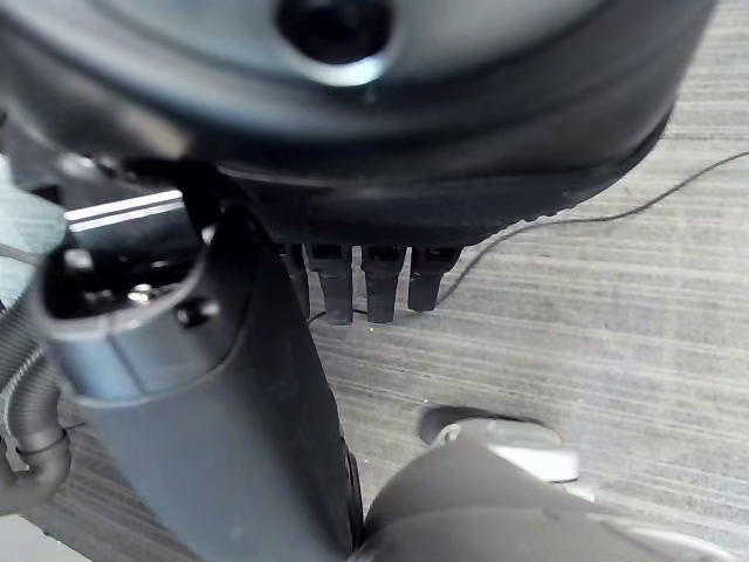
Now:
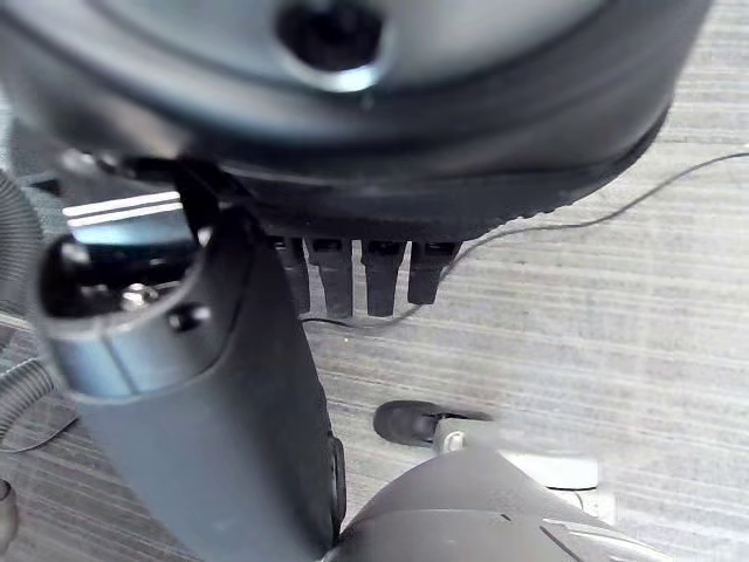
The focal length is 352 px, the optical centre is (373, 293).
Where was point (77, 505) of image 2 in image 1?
[115, 482]
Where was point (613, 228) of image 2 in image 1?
[639, 223]
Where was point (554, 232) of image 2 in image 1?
[578, 226]
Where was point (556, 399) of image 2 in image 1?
[580, 390]
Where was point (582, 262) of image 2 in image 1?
[607, 256]
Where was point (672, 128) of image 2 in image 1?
[697, 126]
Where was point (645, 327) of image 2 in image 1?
[672, 319]
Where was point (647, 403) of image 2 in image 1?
[675, 396]
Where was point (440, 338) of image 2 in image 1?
[464, 329]
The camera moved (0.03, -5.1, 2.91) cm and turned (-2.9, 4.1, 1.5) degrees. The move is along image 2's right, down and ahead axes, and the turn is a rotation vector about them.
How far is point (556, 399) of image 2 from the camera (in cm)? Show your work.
Same point in image 1: (580, 390)
Lens distortion: small
Corrected for the turn = (580, 390) rotated by (2.9, -4.1, -1.5) degrees = (547, 363)
Parallax in y = 363 − 399 = -36 px
Pixels from centre = 363 − 293 = 70 px
Depth = (focal length × move down − pixels from centre × move ahead) ÷ parallax = (352 × (-5.1) − 70 × 2.91) ÷ (-36) = (-1795.2 − 203.7) ÷ (-36) = -1998.9 ÷ (-36) = 55.5 cm
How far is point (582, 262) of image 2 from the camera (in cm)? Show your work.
Same point in image 1: (607, 256)
Lens distortion: small
Corrected for the turn = (607, 256) rotated by (2.9, -4.1, -1.5) degrees = (572, 234)
Parallax in y = 234 − 262 = -28 px
Pixels from centre = 234 − 293 = -59 px
Depth = (focal length × move down − pixels from centre × move ahead) ÷ parallax = (352 × (-5.1) − (-59) × 2.91) ÷ (-28) = (-1795.2 − (-171.69)) ÷ (-28) = -1623.51 ÷ (-28) = 58.0 cm
